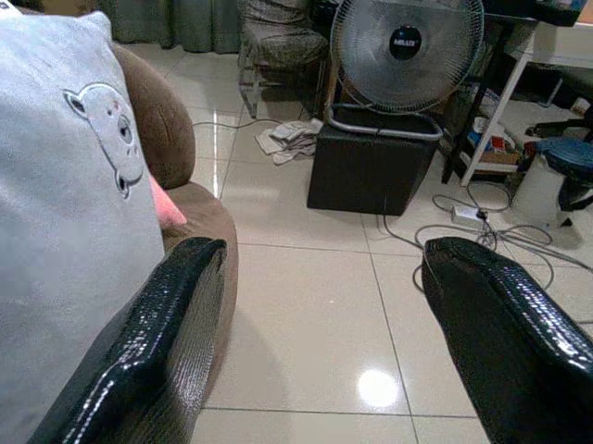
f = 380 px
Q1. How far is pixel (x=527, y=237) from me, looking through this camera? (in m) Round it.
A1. ~1.42 metres

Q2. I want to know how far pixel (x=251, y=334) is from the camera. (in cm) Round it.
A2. ~100 centimetres

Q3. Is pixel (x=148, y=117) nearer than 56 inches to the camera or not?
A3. Yes

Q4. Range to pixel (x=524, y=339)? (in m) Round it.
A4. ~0.06 metres

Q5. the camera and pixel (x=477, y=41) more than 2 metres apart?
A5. No

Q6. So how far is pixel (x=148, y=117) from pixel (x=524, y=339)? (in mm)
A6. ~804 millimetres

